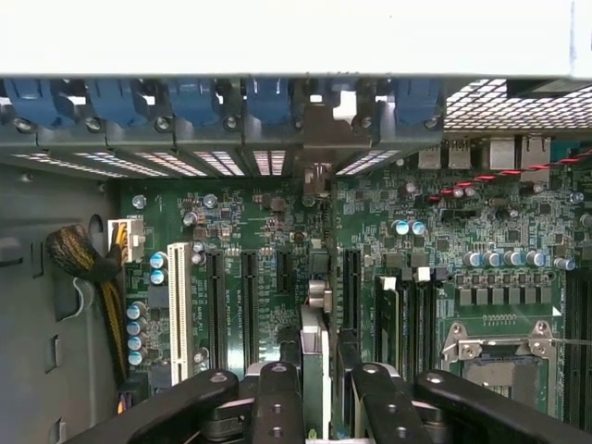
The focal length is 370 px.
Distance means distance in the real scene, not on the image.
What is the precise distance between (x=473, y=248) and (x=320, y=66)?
19.7 cm

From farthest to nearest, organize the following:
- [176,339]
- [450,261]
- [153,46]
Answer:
1. [450,261]
2. [176,339]
3. [153,46]

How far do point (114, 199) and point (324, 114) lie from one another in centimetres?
15.7

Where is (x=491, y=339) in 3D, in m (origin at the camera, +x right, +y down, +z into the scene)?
(0.123, 0.071, 0.226)

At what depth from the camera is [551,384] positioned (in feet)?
0.764

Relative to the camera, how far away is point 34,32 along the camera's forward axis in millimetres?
67

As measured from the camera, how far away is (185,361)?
207 mm

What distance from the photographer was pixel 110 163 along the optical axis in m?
0.146

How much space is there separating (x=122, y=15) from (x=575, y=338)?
28.9 cm

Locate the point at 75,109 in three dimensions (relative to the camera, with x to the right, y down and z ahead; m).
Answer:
(-0.063, -0.034, 0.104)

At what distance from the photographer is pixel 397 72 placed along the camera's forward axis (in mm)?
71

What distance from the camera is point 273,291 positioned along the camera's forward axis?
0.730 feet

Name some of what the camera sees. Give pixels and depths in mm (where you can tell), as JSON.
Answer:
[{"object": "processor socket", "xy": [504, 348], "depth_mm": 229}, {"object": "green motherboard", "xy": [231, 231], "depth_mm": 220}, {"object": "gpu", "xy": [314, 311]}]

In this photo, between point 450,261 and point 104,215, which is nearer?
point 104,215

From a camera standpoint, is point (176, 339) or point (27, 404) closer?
point (27, 404)

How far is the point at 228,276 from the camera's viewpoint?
0.221 meters

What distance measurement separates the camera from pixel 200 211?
0.219 metres

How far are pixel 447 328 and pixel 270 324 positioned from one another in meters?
0.111
